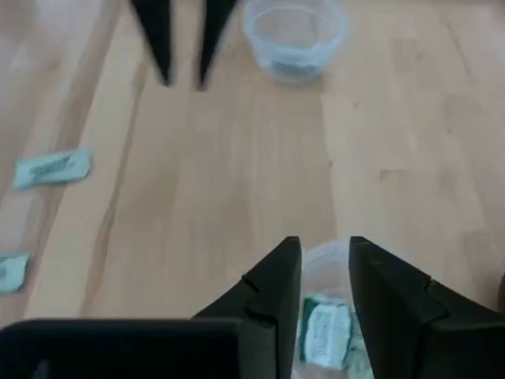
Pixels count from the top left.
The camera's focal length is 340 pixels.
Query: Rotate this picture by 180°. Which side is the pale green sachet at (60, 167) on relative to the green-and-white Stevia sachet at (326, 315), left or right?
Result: Right.
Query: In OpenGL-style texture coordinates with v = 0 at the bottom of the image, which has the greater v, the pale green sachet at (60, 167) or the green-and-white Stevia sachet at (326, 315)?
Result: The pale green sachet.
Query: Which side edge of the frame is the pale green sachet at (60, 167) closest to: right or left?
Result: Left.
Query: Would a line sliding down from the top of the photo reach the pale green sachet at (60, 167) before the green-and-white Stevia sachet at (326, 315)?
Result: Yes.
